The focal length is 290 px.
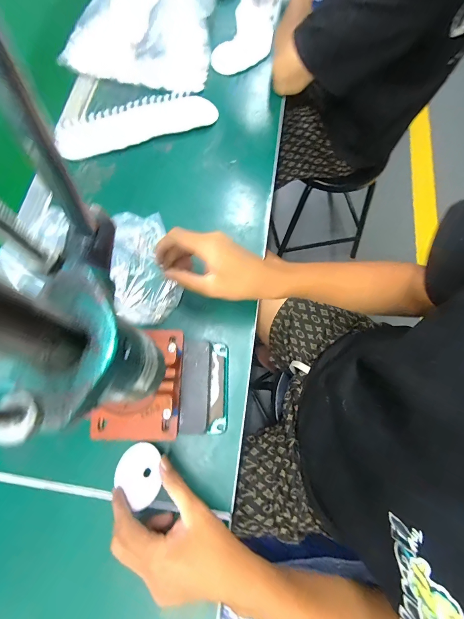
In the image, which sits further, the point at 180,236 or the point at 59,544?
the point at 59,544

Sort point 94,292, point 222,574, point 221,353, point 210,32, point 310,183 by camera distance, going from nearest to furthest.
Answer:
point 94,292 → point 222,574 → point 221,353 → point 210,32 → point 310,183

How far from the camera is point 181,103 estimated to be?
19.55 inches

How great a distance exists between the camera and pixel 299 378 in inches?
21.21

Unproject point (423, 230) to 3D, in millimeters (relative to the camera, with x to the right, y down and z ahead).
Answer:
(859, -353, 1294)

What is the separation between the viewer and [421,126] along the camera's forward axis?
1112 mm

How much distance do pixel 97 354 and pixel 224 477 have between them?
29.8cm

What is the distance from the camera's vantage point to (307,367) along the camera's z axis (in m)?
0.536

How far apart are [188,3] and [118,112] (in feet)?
0.827

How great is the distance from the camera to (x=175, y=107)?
49.3 centimetres

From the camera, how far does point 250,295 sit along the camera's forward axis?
340mm

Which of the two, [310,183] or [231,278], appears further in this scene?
[310,183]

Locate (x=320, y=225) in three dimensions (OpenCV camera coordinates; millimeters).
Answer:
(455, -428, 1481)

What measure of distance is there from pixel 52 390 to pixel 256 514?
0.474 metres

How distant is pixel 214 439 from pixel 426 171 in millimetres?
1411

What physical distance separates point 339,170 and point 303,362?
0.557 meters

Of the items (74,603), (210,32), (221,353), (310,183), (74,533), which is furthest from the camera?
(310,183)

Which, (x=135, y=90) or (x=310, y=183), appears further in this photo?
(x=310, y=183)

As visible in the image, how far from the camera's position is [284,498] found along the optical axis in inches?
18.52

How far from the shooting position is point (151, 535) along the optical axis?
0.909ft

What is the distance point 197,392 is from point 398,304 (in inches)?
11.13

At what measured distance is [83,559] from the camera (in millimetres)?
470

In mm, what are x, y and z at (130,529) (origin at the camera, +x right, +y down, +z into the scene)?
(-100, 216, 283)
